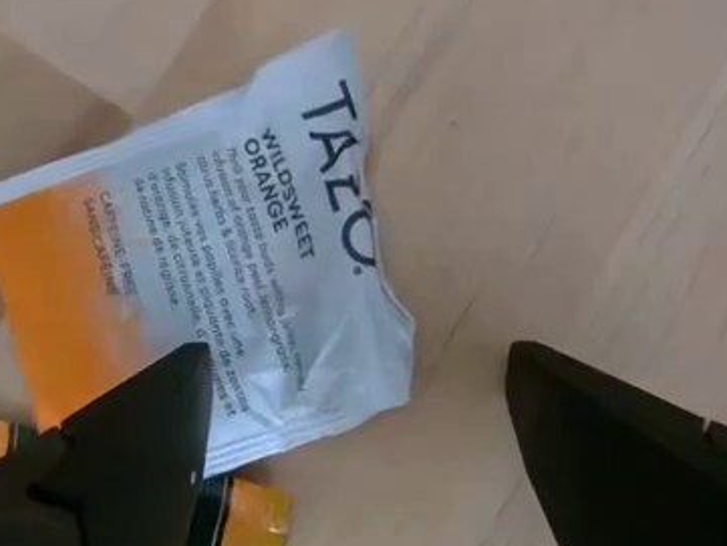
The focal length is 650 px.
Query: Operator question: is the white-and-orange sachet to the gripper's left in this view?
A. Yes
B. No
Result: A.
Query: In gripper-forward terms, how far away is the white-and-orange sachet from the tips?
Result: 1.6 cm
